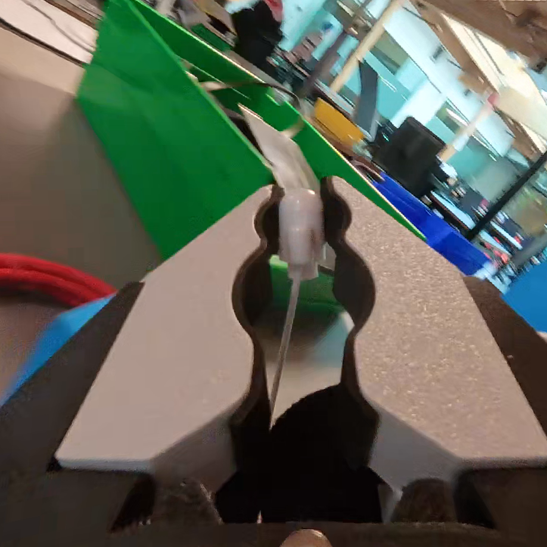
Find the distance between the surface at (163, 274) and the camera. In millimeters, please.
around 98 millimeters
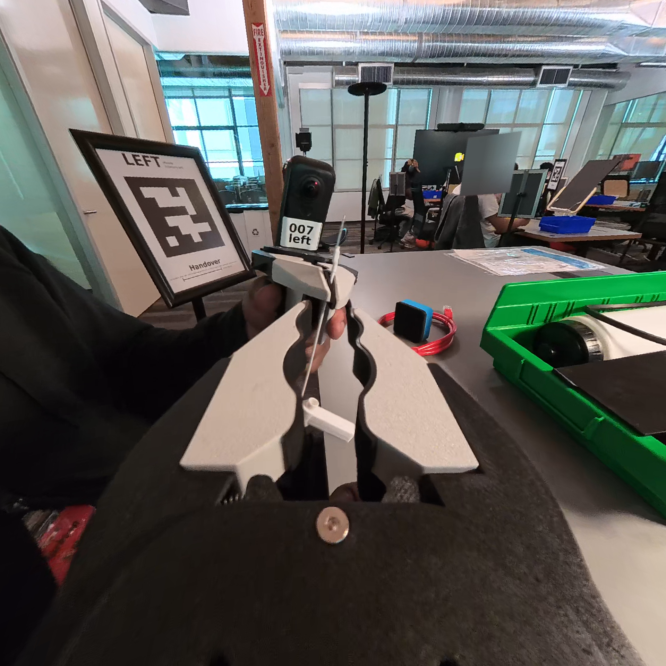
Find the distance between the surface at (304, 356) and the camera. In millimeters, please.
around 107 millimeters
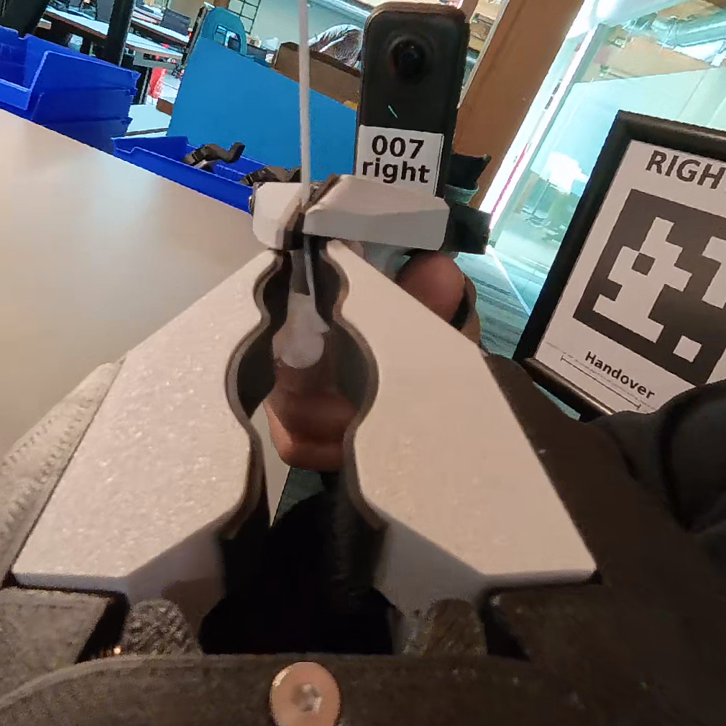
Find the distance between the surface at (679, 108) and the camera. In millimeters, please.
around 3800 millimeters
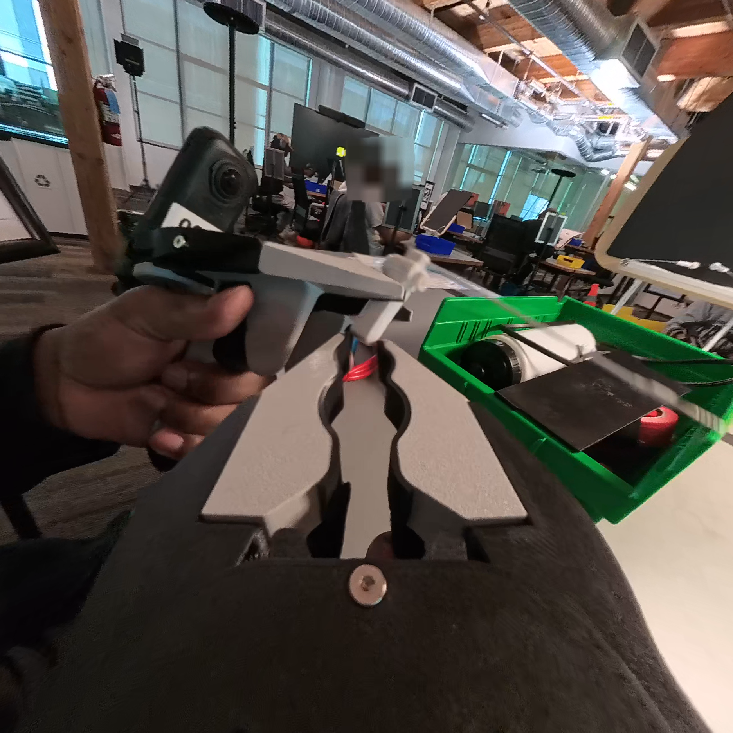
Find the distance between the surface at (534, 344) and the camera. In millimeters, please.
around 317 millimeters
